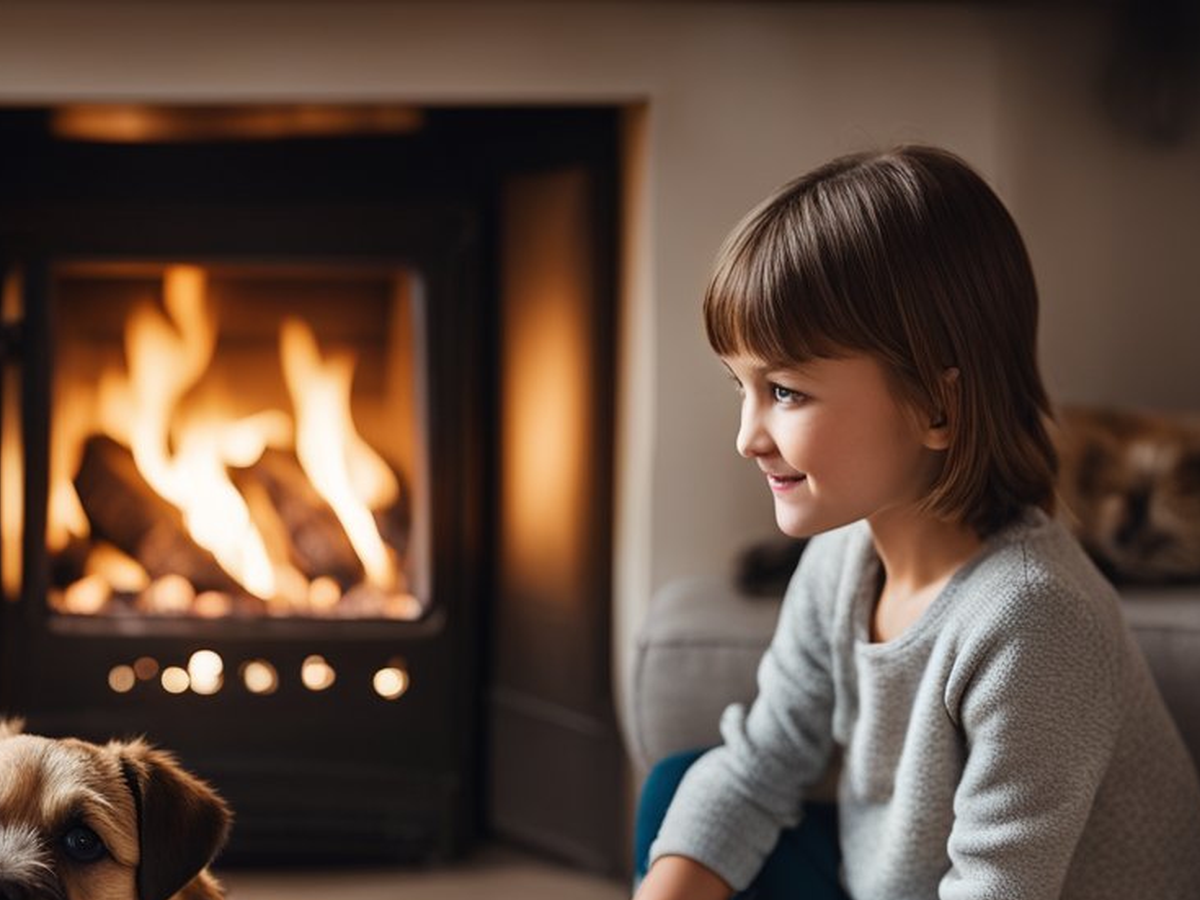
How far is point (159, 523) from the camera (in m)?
3.059
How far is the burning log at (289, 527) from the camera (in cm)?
307.6
